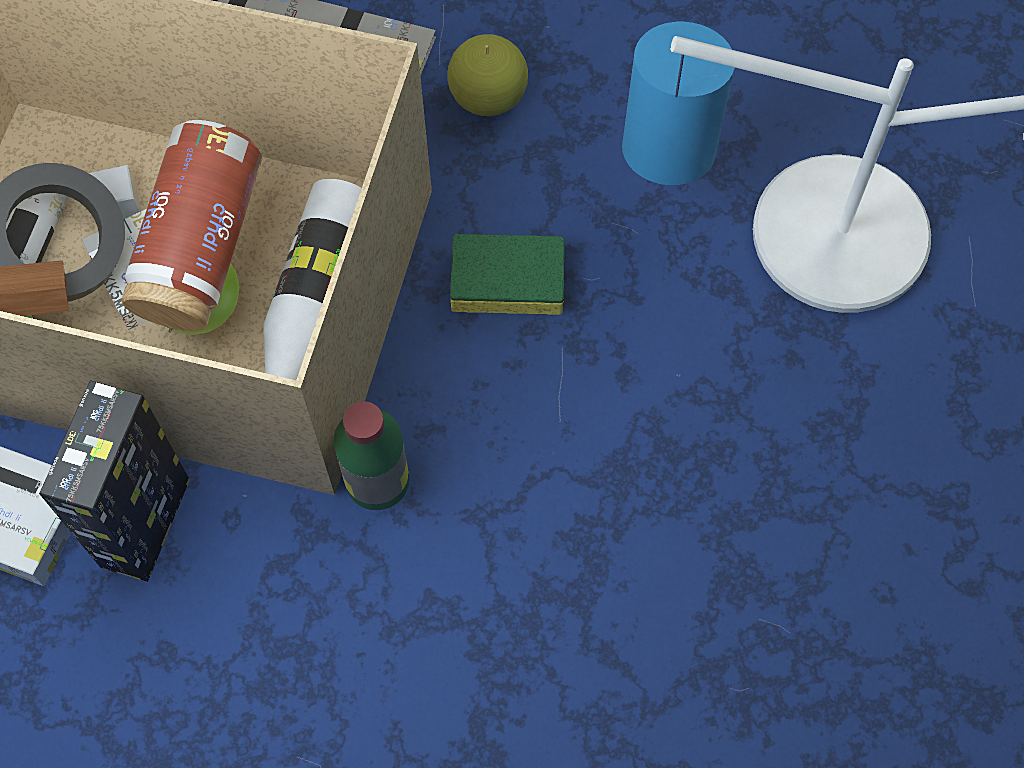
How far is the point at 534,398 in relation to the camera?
4.313ft

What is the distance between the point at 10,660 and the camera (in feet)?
4.018

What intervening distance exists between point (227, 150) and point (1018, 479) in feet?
2.285

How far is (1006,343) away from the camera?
1334 mm

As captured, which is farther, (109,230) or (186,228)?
(109,230)

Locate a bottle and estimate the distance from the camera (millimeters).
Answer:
(371,456), 1183 millimeters

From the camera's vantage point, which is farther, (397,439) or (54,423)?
(54,423)

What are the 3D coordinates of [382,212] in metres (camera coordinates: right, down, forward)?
(-0.101, -0.134, 1.212)

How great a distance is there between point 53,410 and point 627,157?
51.7 centimetres

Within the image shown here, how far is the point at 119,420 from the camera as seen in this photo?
3.660 feet

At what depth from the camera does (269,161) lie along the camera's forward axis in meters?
1.407

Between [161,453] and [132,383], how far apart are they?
0.069m

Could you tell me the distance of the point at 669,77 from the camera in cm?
120.8

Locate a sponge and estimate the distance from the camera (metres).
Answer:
(507, 274), 1.330 metres

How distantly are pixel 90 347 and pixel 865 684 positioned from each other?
64.4 centimetres

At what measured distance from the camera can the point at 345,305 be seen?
3.801 ft

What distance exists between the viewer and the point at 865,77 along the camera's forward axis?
4.743ft

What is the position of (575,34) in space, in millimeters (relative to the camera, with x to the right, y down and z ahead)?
(60, -331, 1467)

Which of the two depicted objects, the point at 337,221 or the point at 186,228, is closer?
the point at 186,228
